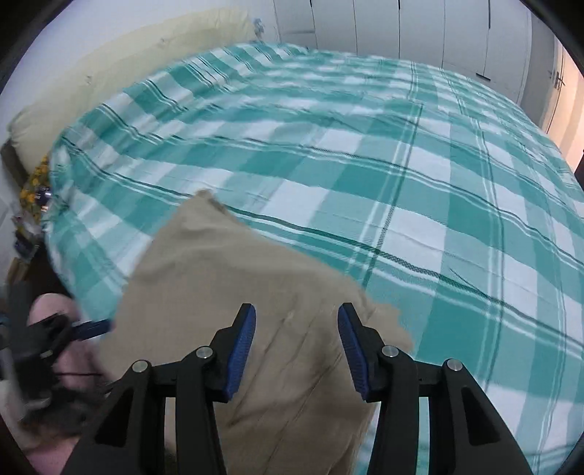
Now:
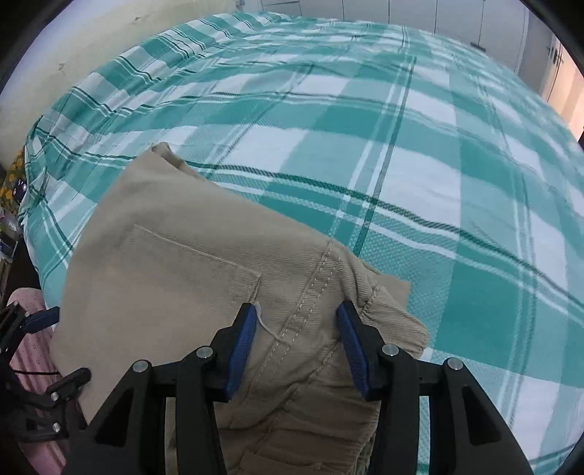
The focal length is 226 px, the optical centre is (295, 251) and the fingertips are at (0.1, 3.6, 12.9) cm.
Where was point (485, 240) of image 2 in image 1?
[460, 282]
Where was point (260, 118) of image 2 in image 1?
[289, 174]
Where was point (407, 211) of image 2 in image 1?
[401, 259]
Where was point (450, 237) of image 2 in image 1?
[432, 280]
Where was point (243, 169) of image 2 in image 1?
[278, 221]
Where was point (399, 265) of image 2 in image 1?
[393, 299]
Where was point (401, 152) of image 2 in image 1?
[400, 211]
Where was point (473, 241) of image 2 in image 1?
[450, 283]
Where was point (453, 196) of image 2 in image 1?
[437, 247]
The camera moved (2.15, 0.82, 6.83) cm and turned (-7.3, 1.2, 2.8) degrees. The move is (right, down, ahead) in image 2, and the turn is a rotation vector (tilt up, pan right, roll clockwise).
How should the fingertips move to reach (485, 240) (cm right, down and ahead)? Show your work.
Same point in image 1: (460, 282)
Lens distortion: too large to triangulate
Depth ≈ 14.2 cm
Right of the camera ≈ 16.4 cm
Down from the camera ≈ -0.9 cm
From the fingertips = (right, down, depth) − fingertips = (16.4, -0.9, 14.2) − (0.1, 3.6, 12.9) = (16.3, -4.5, 1.3) cm
Would the fingertips close on that exact spot? no
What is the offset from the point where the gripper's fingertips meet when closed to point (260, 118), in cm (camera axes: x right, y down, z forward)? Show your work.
Same point in image 1: (289, 174)
Lens distortion: too large to triangulate
Depth ≈ 25.7 cm
Right of the camera ≈ -4.6 cm
Down from the camera ≈ -17.4 cm
From the fingertips = (right, down, depth) − fingertips = (-4.6, -17.4, 25.7) − (0.1, 3.6, 12.9) = (-4.7, -21.0, 12.8) cm
Would the fingertips close on that exact spot? no
